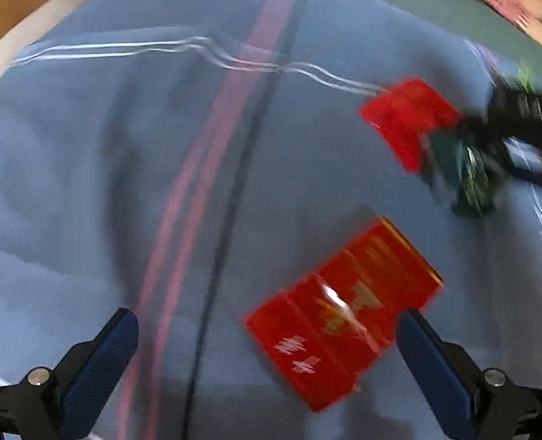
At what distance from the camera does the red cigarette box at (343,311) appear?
14.2 cm from the camera.
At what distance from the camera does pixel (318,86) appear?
25.7 cm from the camera.
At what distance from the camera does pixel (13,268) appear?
14.8 cm from the camera.
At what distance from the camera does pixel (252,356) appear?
14.9 cm from the camera.
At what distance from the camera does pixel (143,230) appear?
17.2 cm from the camera.
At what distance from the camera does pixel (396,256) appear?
15.9 cm from the camera.
